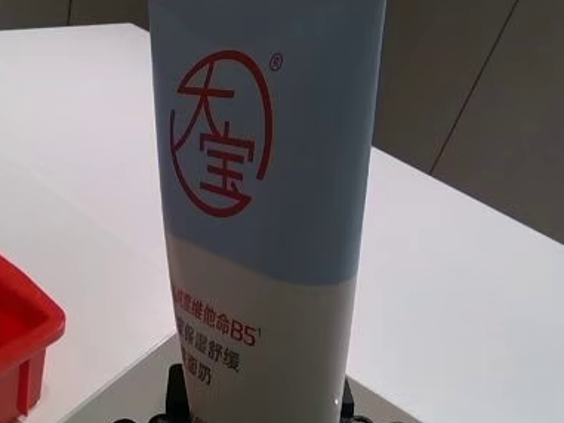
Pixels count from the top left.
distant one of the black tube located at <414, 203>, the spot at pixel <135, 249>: not in this picture
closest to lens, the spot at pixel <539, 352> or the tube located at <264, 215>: the tube located at <264, 215>
